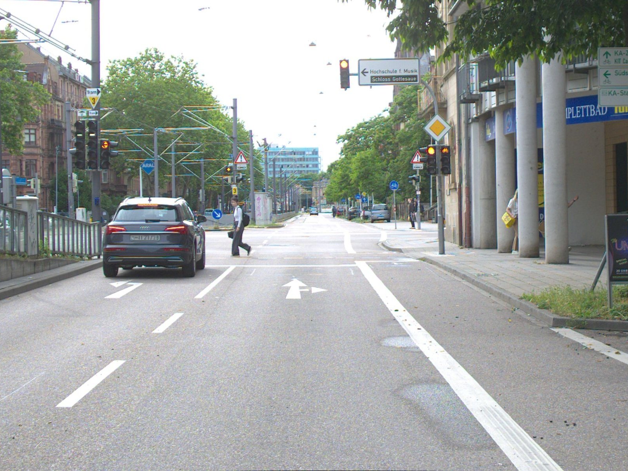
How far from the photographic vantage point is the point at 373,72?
37.8 metres

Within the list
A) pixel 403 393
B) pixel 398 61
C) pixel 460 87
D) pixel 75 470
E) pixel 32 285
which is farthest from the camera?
pixel 460 87

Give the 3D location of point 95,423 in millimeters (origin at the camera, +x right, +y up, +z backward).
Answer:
(-1500, -1283, -9273)

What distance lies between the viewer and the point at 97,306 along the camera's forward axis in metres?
19.6

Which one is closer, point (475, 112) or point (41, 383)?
point (41, 383)

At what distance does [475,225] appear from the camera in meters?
41.2

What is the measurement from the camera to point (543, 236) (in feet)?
107

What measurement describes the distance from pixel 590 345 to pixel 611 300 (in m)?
2.98

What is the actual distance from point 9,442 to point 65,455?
56 cm

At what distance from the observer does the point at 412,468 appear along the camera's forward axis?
7775mm

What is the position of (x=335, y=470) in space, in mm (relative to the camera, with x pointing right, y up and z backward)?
(124, -1339, -7733)

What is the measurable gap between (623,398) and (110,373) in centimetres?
449

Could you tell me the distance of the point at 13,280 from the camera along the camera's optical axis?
23.4 meters

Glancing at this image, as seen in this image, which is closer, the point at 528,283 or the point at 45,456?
the point at 45,456

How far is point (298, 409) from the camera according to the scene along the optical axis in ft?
32.6

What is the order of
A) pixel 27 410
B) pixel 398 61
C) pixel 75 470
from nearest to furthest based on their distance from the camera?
pixel 75 470, pixel 27 410, pixel 398 61

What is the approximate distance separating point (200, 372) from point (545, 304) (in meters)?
7.85

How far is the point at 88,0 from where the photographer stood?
3791cm

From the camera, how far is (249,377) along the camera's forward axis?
1175 centimetres

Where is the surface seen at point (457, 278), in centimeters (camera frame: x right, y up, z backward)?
(275, -83, -2587)

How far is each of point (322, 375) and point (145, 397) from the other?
1.92m

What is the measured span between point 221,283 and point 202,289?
4.57 ft

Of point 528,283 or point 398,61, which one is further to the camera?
point 398,61
